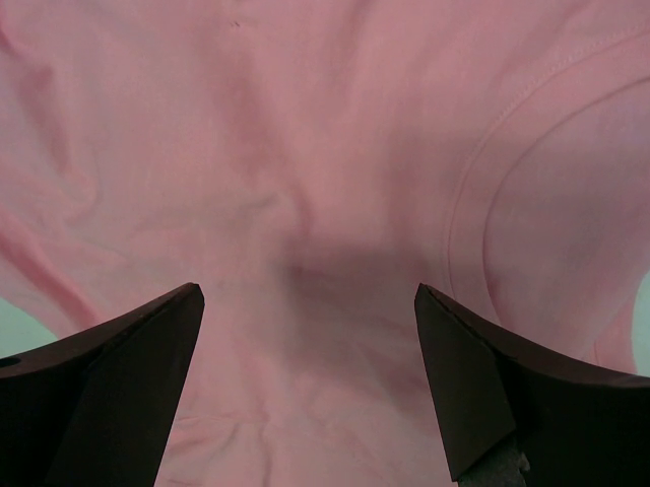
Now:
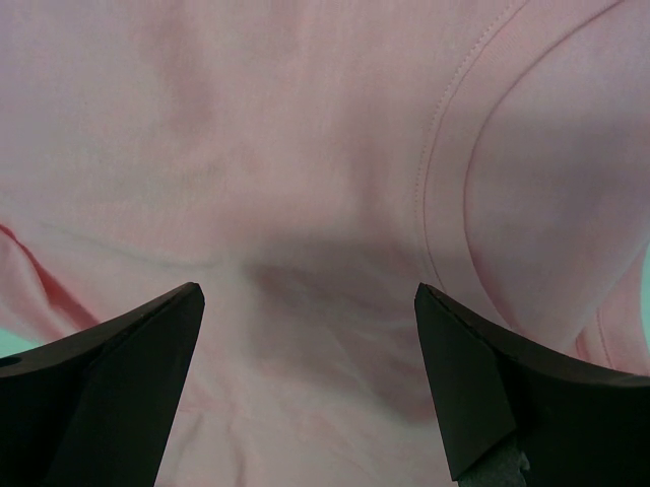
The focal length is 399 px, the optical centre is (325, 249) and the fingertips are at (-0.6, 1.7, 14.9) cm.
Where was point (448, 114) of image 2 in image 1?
[486, 149]
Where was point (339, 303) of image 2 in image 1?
[363, 308]
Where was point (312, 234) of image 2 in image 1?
[340, 243]
